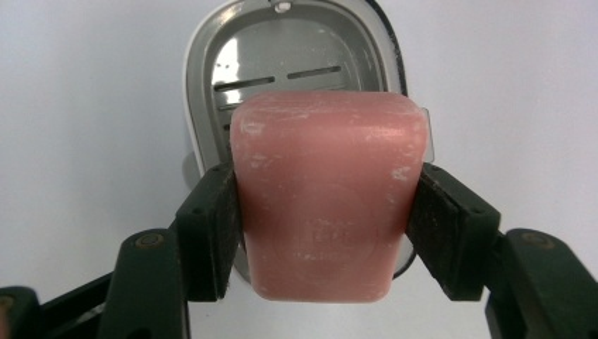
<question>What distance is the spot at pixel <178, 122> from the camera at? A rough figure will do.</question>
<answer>Approximately 6 in.</answer>
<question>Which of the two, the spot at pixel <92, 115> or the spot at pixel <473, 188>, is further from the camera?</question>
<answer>The spot at pixel <473, 188>.</answer>
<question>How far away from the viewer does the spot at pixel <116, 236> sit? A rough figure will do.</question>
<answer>Approximately 7 in.</answer>
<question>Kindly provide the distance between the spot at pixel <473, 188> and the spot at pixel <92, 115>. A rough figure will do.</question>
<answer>Approximately 9 in.</answer>
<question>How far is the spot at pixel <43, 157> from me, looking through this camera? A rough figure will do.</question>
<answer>Approximately 6 in.</answer>
